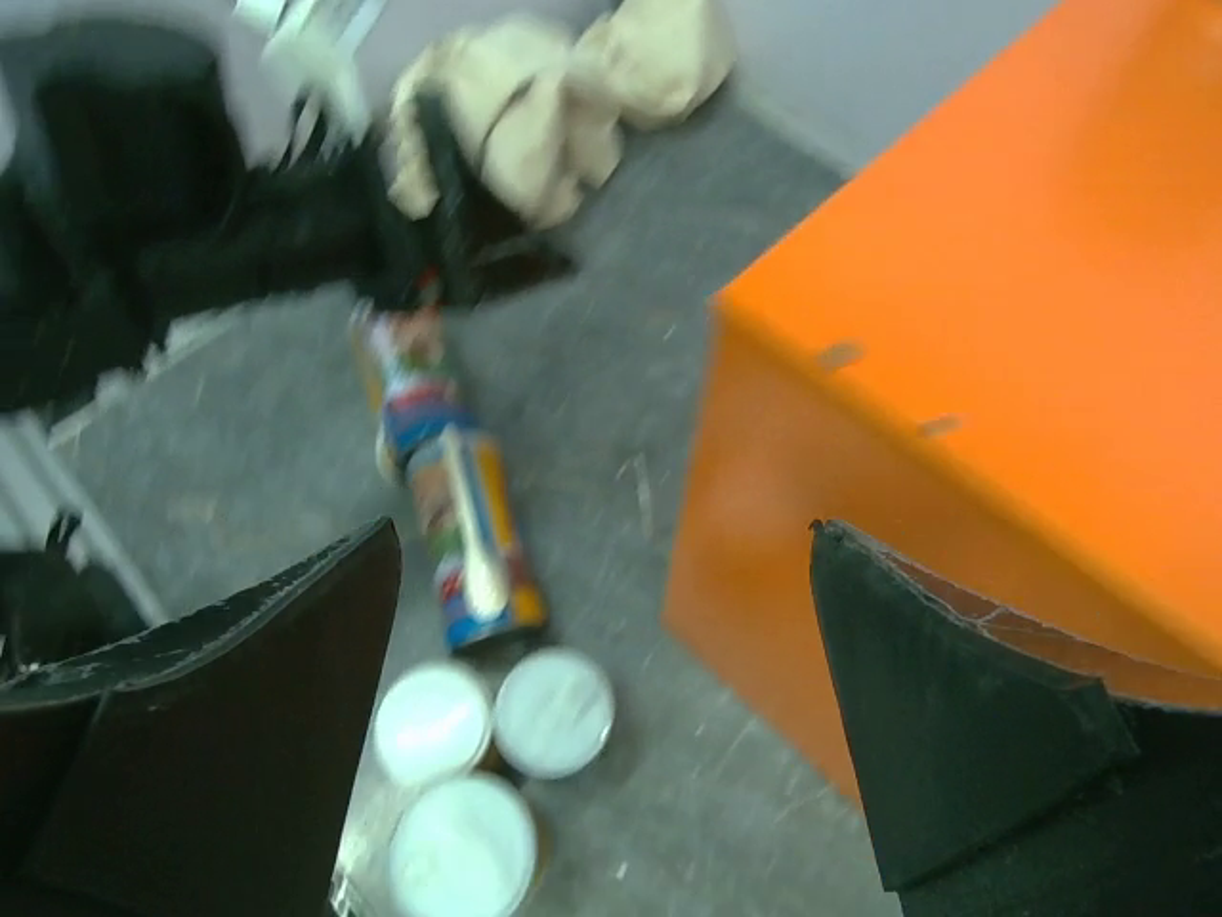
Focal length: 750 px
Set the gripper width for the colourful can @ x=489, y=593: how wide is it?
about 57 mm
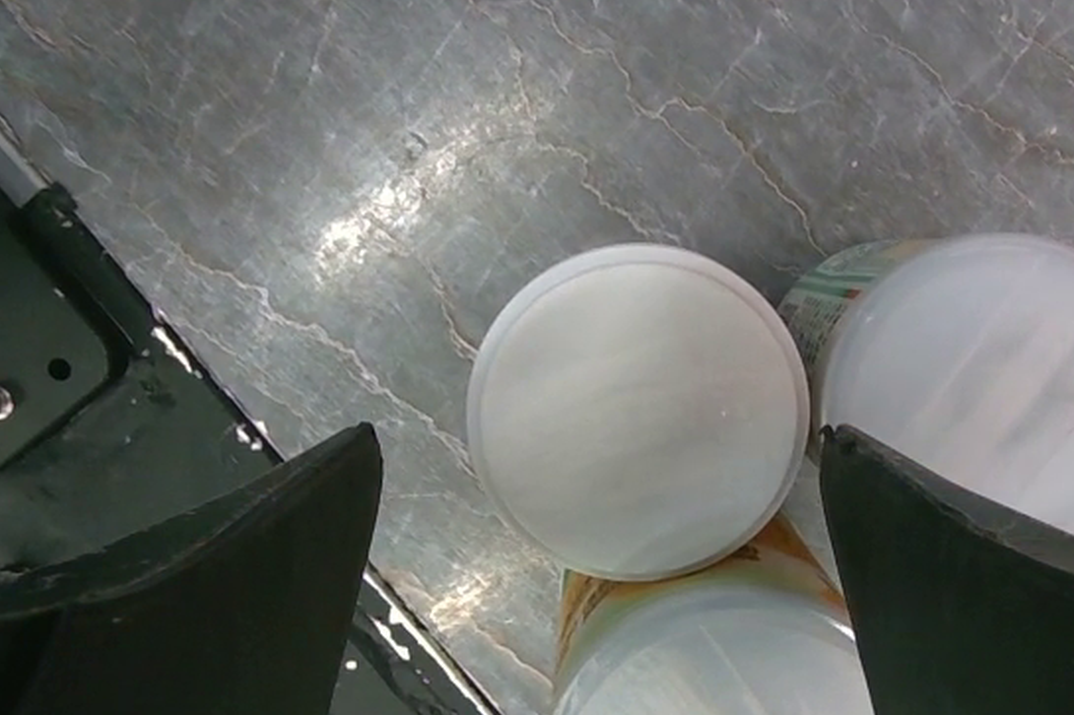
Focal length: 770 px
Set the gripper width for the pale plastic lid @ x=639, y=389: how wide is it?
about 65 mm
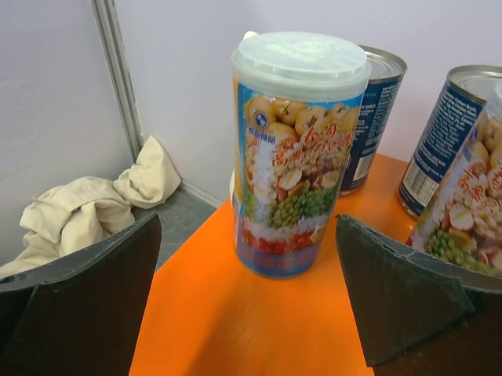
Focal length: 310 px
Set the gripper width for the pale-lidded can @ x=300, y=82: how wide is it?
about 61 mm
